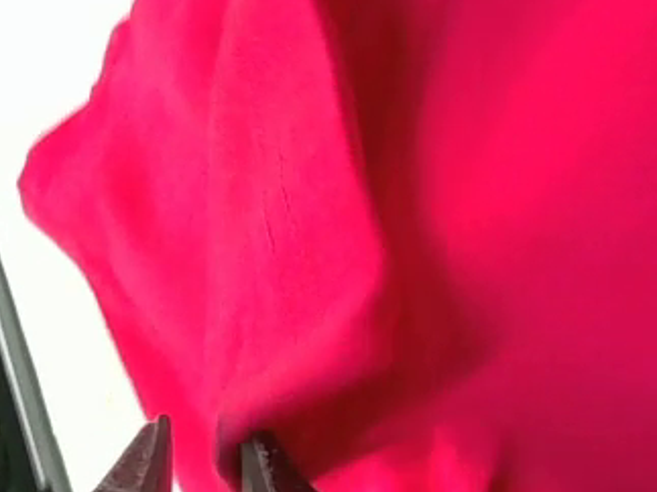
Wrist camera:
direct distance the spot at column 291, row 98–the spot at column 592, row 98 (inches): 2.1
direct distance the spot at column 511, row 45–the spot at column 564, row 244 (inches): 1.2
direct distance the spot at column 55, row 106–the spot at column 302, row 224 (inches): 10.2
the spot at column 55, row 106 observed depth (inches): 14.4
